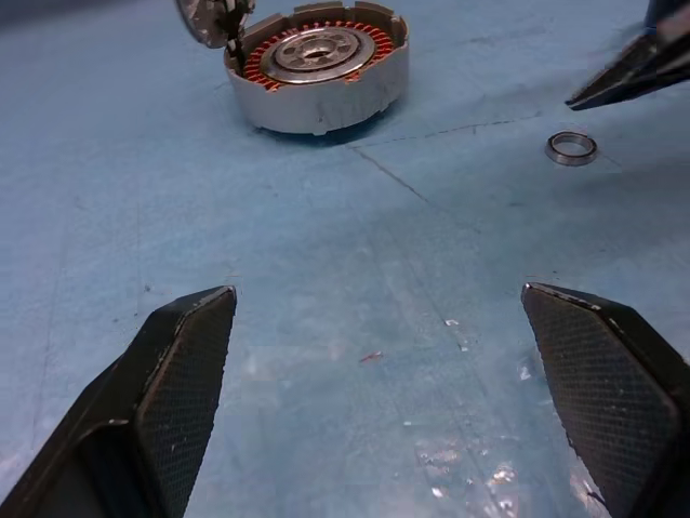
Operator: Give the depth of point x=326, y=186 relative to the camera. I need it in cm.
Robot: 19.9 centimetres.
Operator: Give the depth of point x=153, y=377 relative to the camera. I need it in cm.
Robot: 6.4 centimetres.
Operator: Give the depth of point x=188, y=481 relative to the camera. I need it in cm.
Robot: 7.5 centimetres.
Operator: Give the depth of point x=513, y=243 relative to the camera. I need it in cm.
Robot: 16.1 centimetres.
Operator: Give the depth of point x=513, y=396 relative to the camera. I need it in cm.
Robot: 12.9 centimetres.
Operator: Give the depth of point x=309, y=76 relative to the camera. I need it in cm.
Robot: 21.0 centimetres.
